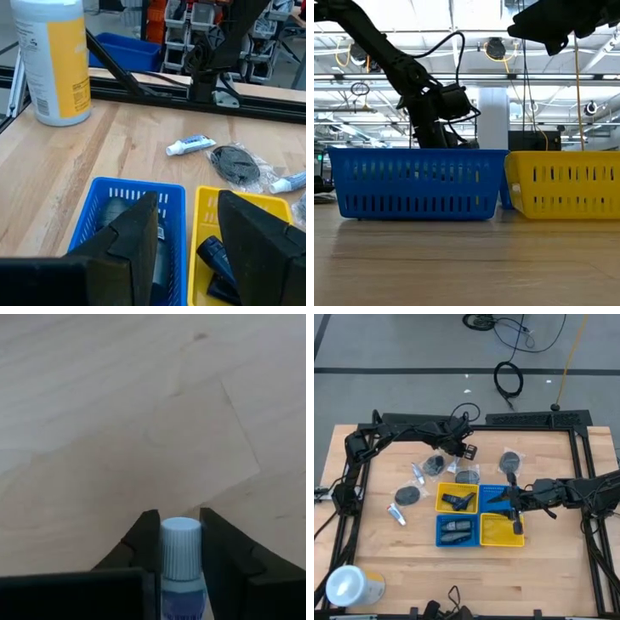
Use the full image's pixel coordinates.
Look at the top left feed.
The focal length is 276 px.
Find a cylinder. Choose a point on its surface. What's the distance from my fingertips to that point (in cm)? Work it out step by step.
Where the fingertips would meet: pixel (187, 201), depth ≈ 10.9 cm
Cylinder: pixel (53, 59), depth ≈ 43.5 cm
Ahead = object depth - fingertip depth = 43.5 - 10.9 = 32.6 cm
Right of the fingertips ≈ -17.9 cm
Down from the fingertips ≈ -17.1 cm
Straight-line distance = √(ahead² + right² + down²) = √(32.6² + (-17.9)² + (-17.1)²) = 40.9 cm
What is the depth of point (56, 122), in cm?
50.5
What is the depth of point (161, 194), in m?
0.344
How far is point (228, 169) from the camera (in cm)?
45.0
